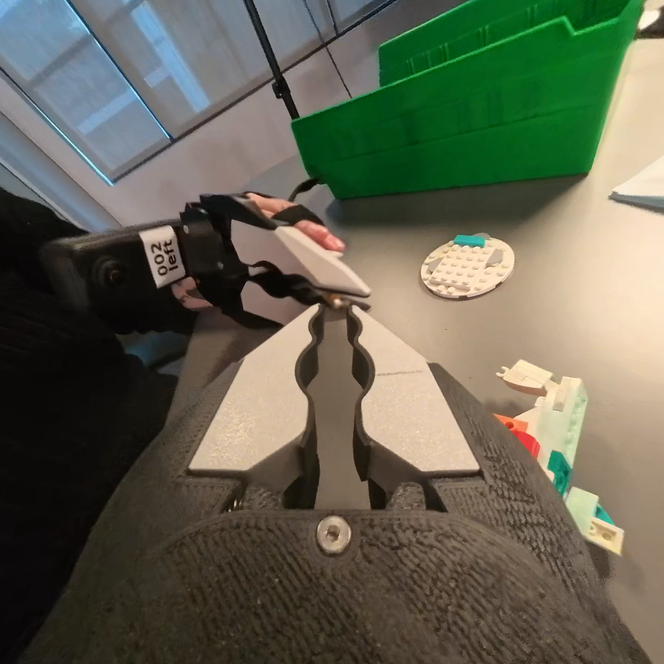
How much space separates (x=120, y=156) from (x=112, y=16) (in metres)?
0.88

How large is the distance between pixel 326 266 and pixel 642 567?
17.0 cm

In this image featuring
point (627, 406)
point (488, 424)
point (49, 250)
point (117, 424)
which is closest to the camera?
point (488, 424)

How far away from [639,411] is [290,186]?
525 millimetres

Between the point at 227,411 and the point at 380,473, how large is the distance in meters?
0.04

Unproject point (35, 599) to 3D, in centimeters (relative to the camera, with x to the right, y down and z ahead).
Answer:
(-18.0, 16.2, 17.8)

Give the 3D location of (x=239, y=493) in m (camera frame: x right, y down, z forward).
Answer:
(-0.019, 0.034, 0.062)

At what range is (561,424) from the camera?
4.33 inches

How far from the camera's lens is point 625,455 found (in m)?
0.12

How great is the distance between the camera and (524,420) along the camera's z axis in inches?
4.64

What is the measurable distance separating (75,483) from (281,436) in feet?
0.79

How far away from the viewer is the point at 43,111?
88.58 inches

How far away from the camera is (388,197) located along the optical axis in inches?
13.25

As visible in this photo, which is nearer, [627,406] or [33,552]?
[627,406]

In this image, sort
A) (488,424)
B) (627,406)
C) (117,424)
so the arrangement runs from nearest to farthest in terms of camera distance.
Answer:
(488,424), (627,406), (117,424)

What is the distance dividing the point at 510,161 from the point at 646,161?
88 mm

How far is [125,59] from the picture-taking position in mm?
2123

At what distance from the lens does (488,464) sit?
64mm

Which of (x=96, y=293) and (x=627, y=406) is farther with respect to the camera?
(x=96, y=293)

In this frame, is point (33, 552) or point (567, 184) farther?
point (567, 184)

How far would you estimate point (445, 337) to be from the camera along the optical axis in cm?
18.8

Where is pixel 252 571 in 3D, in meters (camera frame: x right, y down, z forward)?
(-0.012, 0.038, 0.046)

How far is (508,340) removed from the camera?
0.17 m
